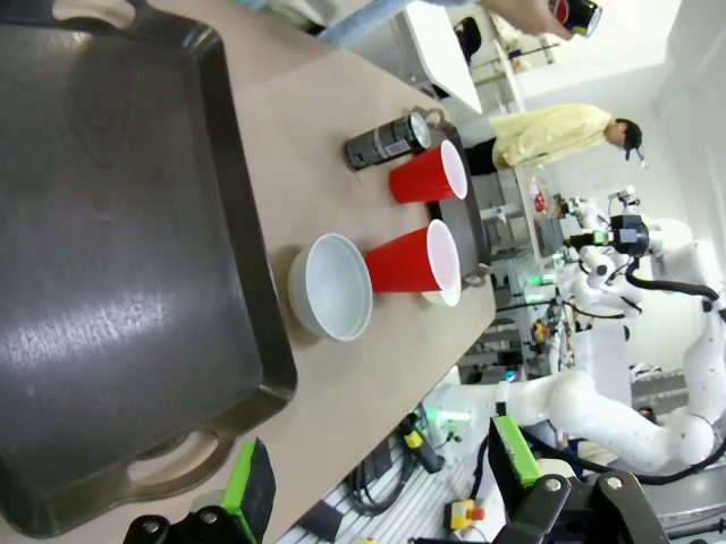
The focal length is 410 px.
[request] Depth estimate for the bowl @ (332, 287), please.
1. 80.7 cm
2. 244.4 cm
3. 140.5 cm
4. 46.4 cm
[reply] 4. 46.4 cm
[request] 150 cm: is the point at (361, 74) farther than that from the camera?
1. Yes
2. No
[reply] 2. No
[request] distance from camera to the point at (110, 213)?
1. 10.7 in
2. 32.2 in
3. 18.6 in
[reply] 1. 10.7 in
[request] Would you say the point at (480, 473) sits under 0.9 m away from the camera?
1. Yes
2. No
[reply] 2. No
